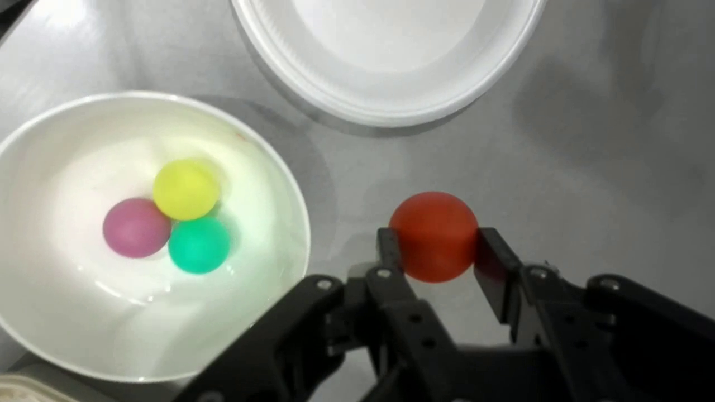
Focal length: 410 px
Query: Locate a red ball and estimate the distance from the camera (meters). If it isn't there, say n/a.
Result: <433, 223>, 0.162 metres
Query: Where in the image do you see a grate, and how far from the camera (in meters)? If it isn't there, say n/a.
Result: n/a
